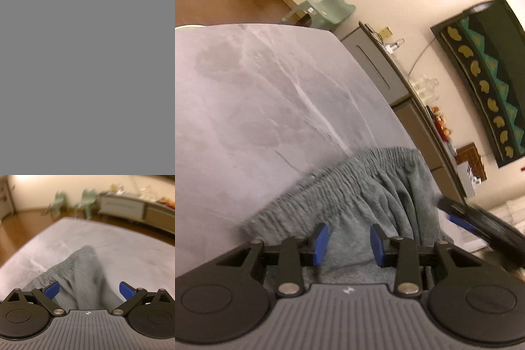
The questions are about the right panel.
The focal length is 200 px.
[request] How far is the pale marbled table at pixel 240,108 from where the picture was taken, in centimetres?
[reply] 16.3 cm
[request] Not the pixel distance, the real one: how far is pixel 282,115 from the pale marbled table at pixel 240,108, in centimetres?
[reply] 5.1 cm
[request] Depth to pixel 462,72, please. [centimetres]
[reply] 128.0 cm
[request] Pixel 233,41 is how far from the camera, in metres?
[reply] 0.177 m
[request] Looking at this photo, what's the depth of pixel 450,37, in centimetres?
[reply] 114.0 cm
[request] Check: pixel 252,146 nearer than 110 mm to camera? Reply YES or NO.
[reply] NO
